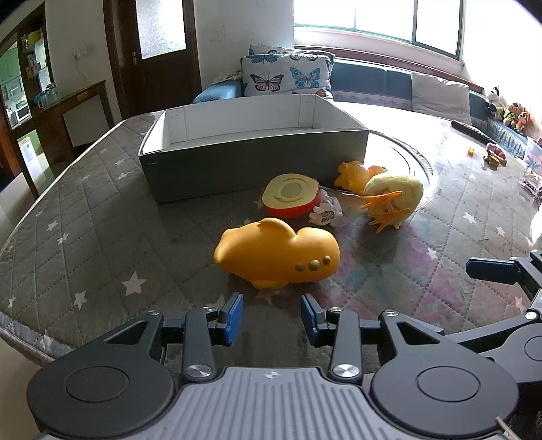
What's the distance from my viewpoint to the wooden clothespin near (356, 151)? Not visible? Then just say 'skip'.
skip
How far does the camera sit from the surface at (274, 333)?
17.8 cm
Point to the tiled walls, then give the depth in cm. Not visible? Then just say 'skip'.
skip
